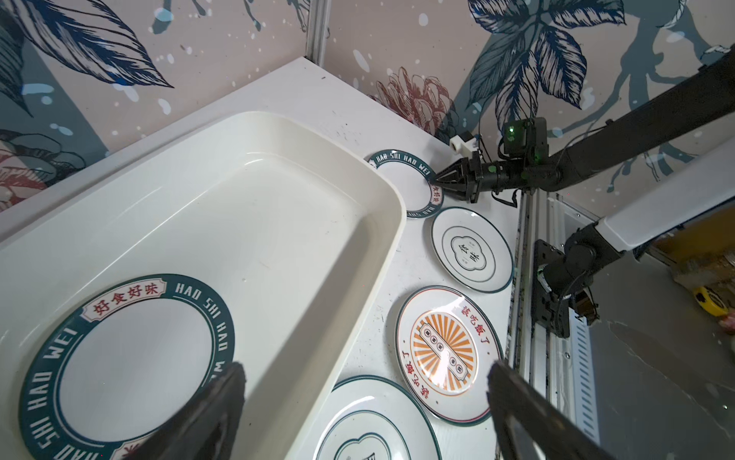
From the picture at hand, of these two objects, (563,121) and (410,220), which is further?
(563,121)

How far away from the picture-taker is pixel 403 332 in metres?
0.39

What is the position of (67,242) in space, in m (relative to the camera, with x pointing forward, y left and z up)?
(0.278, 0.320, -0.018)

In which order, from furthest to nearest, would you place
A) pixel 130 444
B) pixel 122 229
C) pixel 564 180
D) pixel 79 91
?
pixel 564 180, pixel 79 91, pixel 122 229, pixel 130 444

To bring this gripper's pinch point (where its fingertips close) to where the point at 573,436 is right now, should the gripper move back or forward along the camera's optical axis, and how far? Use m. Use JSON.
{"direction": "back", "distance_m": 0.032}

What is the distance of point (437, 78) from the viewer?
2.194 ft

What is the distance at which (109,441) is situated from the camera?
245 mm

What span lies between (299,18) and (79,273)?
2.248 feet

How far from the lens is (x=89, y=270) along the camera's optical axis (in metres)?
0.30

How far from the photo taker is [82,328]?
28.1cm

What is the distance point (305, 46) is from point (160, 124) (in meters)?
0.46

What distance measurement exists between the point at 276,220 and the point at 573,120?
68.1 centimetres

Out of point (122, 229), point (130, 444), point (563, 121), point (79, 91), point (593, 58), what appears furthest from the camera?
point (563, 121)

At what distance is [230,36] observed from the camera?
52.1 centimetres

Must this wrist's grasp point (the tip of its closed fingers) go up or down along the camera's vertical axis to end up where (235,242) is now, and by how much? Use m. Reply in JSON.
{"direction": "up", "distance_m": 0.026}

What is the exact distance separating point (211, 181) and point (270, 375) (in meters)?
0.29

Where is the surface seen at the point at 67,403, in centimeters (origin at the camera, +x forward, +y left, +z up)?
(24.9, 28.7, -16.1)

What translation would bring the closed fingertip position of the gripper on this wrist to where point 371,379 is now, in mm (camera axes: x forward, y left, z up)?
(241, -8, -136)

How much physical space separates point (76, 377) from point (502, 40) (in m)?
0.84

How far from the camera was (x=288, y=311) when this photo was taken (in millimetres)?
361

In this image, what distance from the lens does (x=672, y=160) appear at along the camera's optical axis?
564mm

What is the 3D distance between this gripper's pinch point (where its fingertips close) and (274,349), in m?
0.28

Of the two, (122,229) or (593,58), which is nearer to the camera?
(122,229)

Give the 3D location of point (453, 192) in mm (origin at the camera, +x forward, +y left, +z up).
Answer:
(573, -195, 67)

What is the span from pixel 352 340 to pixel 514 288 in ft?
1.27

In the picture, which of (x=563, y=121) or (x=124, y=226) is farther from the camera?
(x=563, y=121)

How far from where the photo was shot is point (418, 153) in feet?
2.10
